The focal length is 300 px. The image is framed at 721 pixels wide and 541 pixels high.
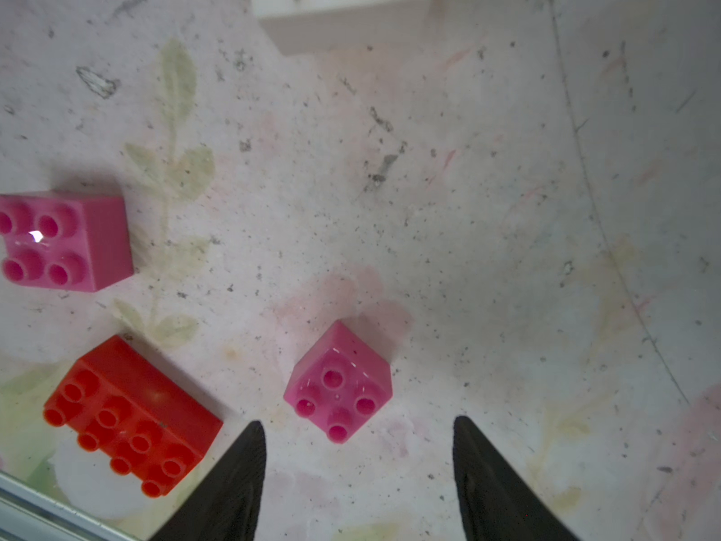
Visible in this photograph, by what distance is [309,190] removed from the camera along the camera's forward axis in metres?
0.117

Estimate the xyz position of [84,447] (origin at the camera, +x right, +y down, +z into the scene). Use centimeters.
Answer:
(-11.5, 6.9, 12.5)

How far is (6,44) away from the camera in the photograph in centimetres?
10.6

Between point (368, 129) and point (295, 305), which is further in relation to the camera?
point (295, 305)

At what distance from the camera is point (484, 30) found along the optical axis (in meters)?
0.100

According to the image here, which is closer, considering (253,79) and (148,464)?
(253,79)

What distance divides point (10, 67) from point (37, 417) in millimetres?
151

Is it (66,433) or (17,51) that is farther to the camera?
(66,433)

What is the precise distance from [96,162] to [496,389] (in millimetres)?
189

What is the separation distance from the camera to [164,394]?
13.6cm

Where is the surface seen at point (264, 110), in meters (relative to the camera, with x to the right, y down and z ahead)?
(-0.035, -0.055, 0.109)

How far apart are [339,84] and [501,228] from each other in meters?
0.079

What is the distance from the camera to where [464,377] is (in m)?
0.137

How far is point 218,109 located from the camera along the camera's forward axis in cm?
10.9

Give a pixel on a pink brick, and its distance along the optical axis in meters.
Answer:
(338, 379), 0.116 meters

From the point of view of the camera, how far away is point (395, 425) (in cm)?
14.6

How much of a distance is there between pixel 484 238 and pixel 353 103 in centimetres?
6.9

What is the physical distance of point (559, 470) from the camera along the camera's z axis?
0.150 metres

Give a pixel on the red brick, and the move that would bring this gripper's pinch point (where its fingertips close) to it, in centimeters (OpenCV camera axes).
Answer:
[133, 418], offset (-9.5, 0.9, 3.0)
